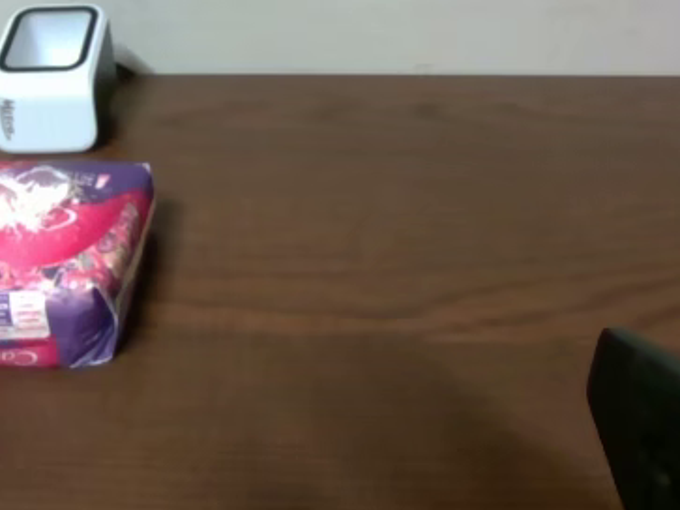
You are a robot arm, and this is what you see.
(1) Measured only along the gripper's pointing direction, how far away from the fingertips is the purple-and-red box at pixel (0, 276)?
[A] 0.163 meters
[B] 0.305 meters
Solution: A
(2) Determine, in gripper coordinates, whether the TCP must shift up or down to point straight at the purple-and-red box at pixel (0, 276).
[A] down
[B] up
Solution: A
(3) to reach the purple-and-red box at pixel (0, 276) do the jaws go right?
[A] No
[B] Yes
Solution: A
